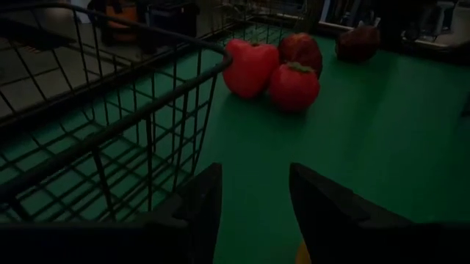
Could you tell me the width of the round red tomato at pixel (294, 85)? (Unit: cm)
6.2 centimeters.
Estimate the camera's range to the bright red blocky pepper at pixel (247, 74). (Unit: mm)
317 millimeters.
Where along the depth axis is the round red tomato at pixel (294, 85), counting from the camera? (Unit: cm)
29.4 centimeters.
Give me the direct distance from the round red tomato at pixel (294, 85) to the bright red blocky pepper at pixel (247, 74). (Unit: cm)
6.5 centimeters.
